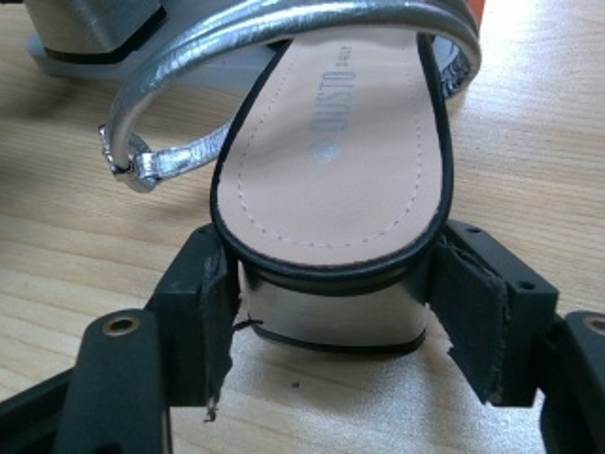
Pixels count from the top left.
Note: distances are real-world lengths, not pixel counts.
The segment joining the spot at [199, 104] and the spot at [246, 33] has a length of fourteen centimetres.
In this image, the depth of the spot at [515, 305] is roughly six centimetres.
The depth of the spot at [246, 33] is six centimetres.
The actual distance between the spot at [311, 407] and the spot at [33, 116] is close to twenty centimetres.
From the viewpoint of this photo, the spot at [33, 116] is twenty-one centimetres away.
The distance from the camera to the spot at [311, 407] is eleven centimetres.
